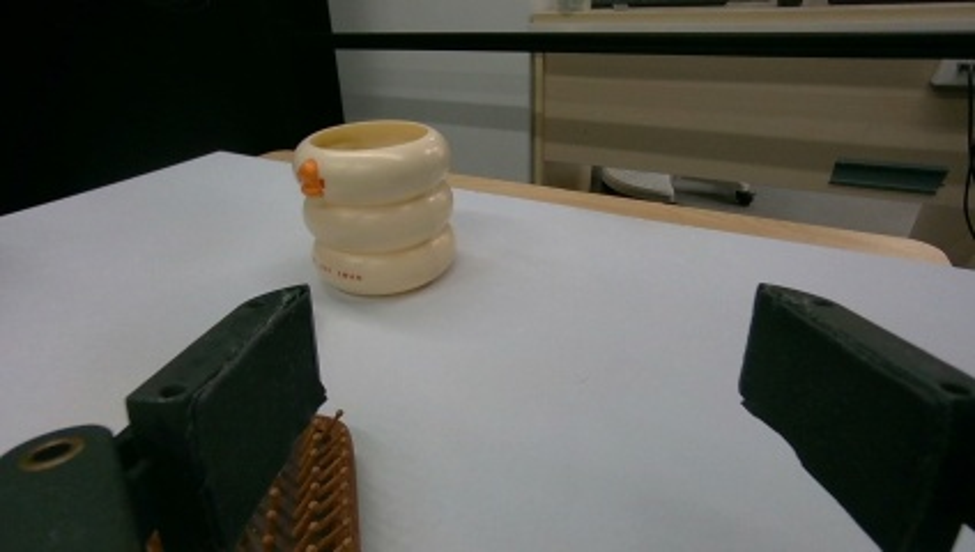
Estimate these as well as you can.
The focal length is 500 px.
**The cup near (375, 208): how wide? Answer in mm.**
~95 mm

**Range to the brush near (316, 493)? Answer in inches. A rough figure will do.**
~7 in

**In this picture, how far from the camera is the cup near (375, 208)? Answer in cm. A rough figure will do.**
~31 cm

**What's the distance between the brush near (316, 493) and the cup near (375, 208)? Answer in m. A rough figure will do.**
~0.17 m

